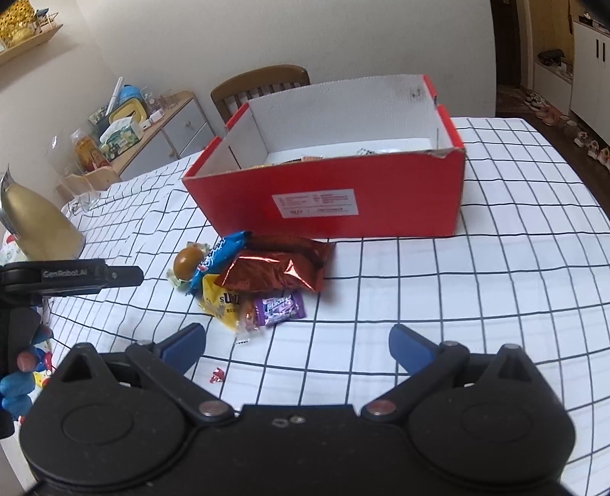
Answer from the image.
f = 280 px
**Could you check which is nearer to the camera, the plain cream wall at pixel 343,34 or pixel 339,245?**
pixel 339,245

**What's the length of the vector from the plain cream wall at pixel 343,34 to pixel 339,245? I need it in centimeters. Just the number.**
94.6

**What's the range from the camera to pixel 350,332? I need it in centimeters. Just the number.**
23.8

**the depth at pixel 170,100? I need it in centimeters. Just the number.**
100.4

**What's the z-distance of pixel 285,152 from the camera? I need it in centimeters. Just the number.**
45.7

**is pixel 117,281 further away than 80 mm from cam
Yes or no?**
yes

